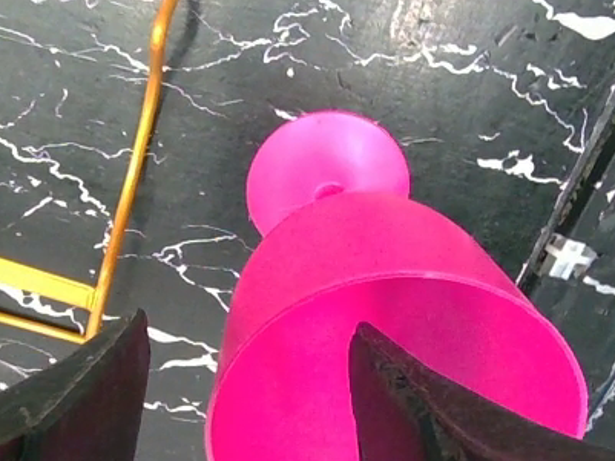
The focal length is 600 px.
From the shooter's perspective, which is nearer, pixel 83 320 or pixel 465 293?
pixel 465 293

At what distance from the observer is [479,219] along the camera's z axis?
0.963 ft

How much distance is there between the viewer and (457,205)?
290mm

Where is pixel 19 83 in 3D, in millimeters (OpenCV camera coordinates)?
(-125, -64, 253)

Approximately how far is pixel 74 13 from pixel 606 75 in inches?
8.92

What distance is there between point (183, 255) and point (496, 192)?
151 millimetres

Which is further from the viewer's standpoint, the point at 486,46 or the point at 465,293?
the point at 486,46

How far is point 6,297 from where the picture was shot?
293mm

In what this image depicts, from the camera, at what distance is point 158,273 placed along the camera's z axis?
29.3 cm

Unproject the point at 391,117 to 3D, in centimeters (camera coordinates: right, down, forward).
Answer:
(3.6, -5.0, 27.1)

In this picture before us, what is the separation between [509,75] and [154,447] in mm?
269

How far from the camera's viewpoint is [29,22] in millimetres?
244

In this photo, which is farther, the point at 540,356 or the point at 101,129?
the point at 101,129

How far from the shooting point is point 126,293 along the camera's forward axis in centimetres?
29.7

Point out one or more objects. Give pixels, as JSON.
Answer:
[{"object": "pink wine glass", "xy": [310, 299]}]

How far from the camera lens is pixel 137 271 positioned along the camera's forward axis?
0.959 feet

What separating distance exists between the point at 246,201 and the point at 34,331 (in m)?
0.13

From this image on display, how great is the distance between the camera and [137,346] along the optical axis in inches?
5.32
